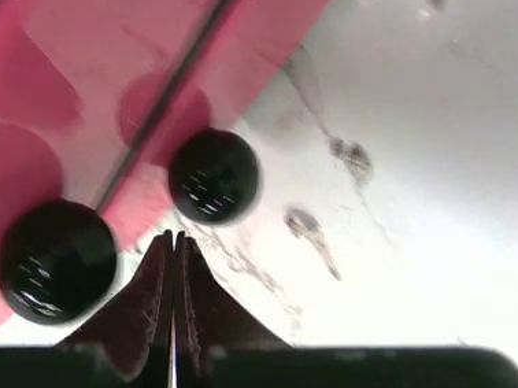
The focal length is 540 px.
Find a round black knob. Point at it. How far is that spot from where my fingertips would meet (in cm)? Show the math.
Where the fingertips would meet: at (175, 247), depth ≈ 14.9 cm
Round black knob: at (58, 254), depth ≈ 12.4 cm
Ahead = object depth - fingertip depth = 12.4 - 14.9 = -2.5 cm
Right of the fingertips ≈ -2.7 cm
Down from the fingertips ≈ -0.2 cm
Distance = sqrt(ahead^2 + right^2 + down^2) = sqrt((-2.5)^2 + (-2.7)^2 + (-0.2)^2) = 3.7 cm
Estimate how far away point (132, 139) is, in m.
0.135
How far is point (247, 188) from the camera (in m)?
0.161
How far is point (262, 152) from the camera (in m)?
0.197
